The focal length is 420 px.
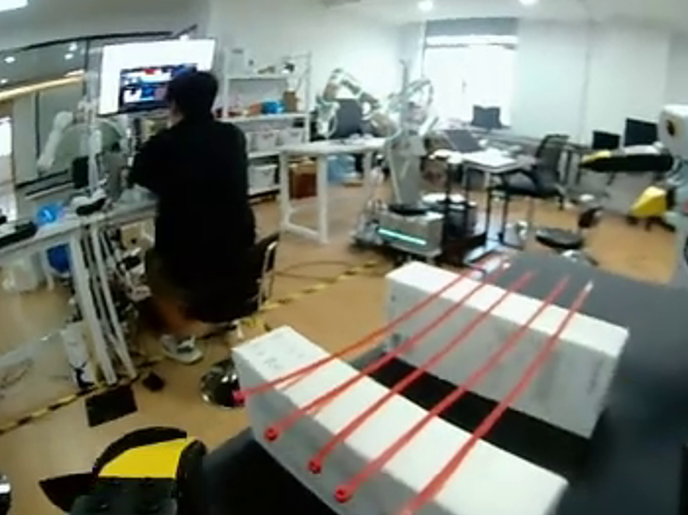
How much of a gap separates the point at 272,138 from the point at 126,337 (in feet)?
10.595

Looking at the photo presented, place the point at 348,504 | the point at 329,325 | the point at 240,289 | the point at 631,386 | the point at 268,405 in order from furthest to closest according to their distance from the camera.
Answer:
the point at 329,325 > the point at 240,289 > the point at 631,386 > the point at 268,405 > the point at 348,504

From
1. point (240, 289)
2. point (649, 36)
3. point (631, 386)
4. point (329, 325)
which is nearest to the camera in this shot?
point (631, 386)

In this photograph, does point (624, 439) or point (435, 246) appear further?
point (435, 246)

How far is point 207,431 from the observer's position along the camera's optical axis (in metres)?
1.429

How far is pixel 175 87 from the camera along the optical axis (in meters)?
1.413

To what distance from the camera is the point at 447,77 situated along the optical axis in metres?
5.745

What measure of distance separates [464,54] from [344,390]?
6.220 metres

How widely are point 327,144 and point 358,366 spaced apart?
3240 millimetres

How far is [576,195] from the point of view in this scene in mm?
2571

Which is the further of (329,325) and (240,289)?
(329,325)

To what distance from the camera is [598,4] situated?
3294 mm

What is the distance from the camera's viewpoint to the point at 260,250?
1.403 m

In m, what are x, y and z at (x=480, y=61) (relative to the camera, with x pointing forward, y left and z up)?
(5.283, -1.821, 2.848)

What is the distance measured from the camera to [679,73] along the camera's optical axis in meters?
3.287

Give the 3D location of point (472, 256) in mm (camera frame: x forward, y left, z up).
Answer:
(2941, -937, 8)

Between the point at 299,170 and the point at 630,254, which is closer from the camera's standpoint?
the point at 630,254

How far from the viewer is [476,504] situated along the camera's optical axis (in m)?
0.191

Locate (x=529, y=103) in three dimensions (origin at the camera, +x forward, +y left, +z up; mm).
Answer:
(4926, -2399, 2126)

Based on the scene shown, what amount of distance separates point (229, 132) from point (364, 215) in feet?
6.856

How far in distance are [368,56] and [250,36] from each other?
192.0 cm

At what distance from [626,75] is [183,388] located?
5326 mm

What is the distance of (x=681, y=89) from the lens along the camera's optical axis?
3.323 metres
